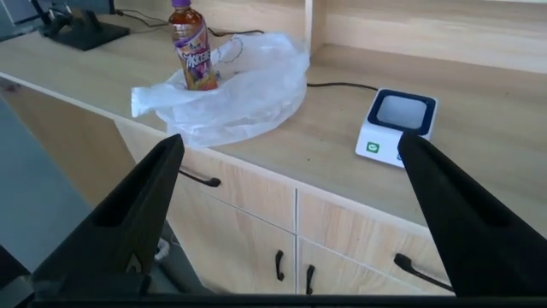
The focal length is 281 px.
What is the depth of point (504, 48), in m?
0.567
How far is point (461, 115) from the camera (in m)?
0.469
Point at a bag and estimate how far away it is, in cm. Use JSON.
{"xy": [248, 85], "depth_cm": 42.4}
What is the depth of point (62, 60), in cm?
77.8
